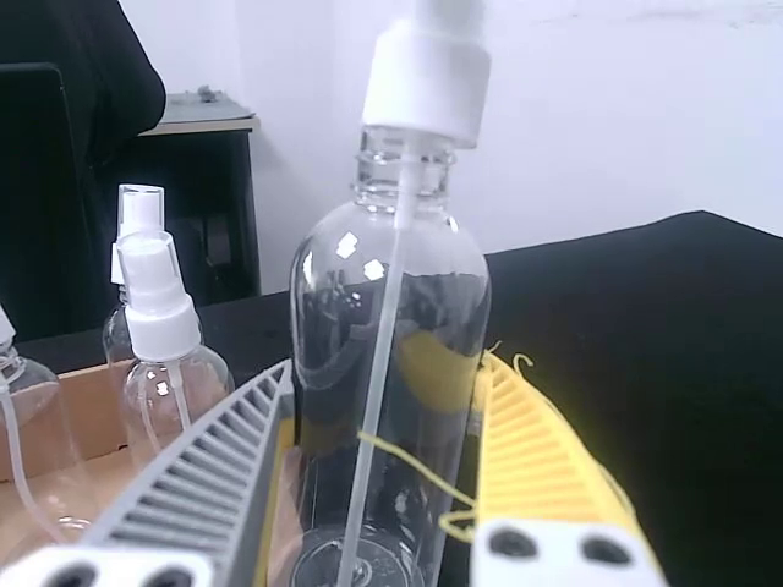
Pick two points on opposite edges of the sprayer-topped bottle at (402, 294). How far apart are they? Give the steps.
Real span ≈ 4.1 cm
Edges: (292, 287), (488, 300)
Apparent span = √((488 − 292)² + (300 − 287)²) = 196 px
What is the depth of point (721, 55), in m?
0.713
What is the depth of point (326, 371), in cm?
11.1
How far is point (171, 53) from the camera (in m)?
1.532
